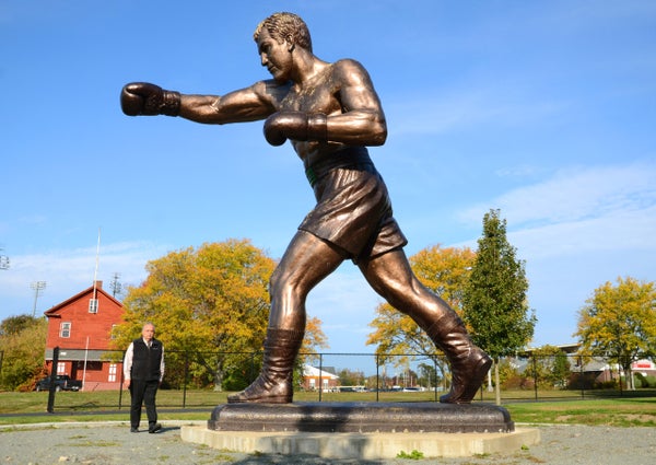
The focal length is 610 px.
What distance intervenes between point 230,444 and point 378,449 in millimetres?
1077

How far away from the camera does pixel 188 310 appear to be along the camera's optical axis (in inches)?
1494

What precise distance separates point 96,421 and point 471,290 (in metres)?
15.2

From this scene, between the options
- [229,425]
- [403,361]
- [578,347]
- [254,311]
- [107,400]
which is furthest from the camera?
[578,347]

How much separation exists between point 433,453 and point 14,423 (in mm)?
6174

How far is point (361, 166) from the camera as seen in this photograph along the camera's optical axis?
507 cm

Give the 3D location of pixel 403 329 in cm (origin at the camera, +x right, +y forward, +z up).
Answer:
(531, 4272, -680)

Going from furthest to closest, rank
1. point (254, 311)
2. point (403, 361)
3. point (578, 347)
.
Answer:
1. point (578, 347)
2. point (254, 311)
3. point (403, 361)

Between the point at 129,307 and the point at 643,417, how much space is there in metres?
34.8

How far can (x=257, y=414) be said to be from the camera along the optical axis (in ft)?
15.3

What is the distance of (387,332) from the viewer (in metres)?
43.3

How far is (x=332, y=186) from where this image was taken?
4996mm

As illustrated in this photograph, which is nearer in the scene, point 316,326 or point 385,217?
point 385,217

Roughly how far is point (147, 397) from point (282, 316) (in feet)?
12.2

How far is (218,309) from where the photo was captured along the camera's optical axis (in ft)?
128

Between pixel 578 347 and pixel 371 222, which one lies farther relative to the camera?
pixel 578 347

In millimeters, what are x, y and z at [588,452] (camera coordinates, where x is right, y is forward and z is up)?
(2011, 4711, -1695)

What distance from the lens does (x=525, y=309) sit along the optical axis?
19922 millimetres

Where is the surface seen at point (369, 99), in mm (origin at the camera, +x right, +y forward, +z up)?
(315, 4695, 1025)

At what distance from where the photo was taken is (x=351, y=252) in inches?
195

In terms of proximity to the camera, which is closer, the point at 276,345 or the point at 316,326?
the point at 276,345

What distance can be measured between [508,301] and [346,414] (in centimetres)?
1559

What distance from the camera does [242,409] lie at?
186 inches
